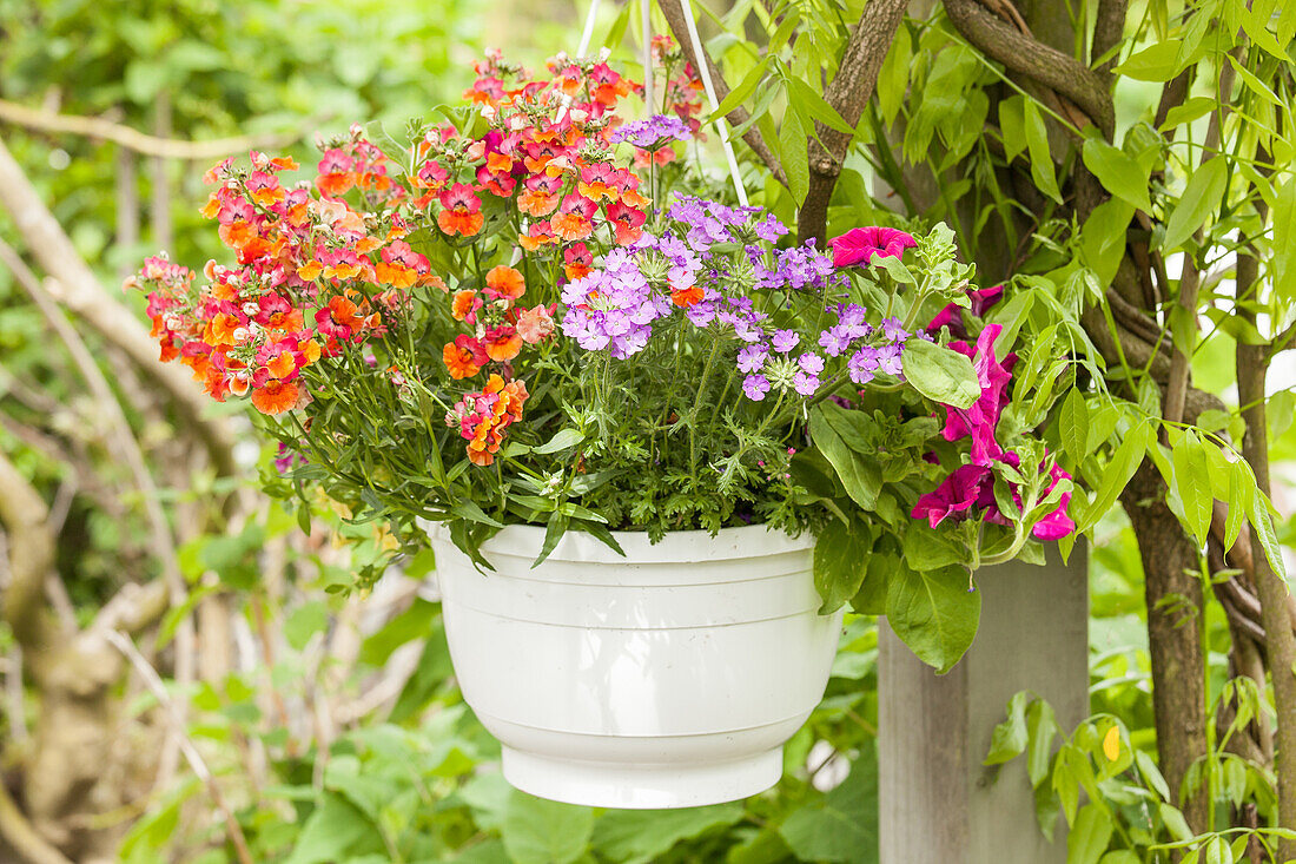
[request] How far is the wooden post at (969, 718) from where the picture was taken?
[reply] 1108 millimetres
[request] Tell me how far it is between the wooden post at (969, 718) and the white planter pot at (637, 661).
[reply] 301 millimetres
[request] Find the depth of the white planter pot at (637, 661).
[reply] 935 millimetres
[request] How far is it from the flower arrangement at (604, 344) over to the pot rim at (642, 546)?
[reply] 135 millimetres
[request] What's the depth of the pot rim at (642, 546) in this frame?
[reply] 922 millimetres
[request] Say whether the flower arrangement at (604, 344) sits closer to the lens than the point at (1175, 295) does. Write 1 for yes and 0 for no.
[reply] 1
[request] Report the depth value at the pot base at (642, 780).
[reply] 967 millimetres
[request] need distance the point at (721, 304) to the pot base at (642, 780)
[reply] 305 millimetres
